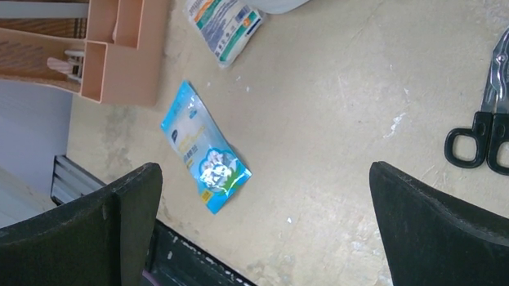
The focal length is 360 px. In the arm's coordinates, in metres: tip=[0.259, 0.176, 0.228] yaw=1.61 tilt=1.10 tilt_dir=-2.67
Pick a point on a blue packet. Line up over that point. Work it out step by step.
Blue packet: at (220, 172)
Going straight down, the gripper lands at: (419, 157)
Gap right in the picture ≈ -0.239 m
Gap up in the picture ≈ -0.022 m
Picture right, in the arm's axes = (cos(yaw), sin(yaw)) = (cos(1.61), sin(1.61)) = (-0.039, 0.999)
Picture up, in the arm's axes = (-sin(yaw), cos(yaw)) = (-0.999, -0.039)
Move = gap right · picture right + gap up · picture up = -0.239 · (-0.039, 0.999) + (-0.022) · (-0.999, -0.039) = (0.031, -0.238) m
Target = tip + move = (0.259, 0.176) + (0.031, -0.238) = (0.290, -0.062) m
Length of the move = √(0.031² + (-0.238)²) = 0.240 m
Lined up already (within 0.02 m)? 0.240 ≥ 0.02, so no
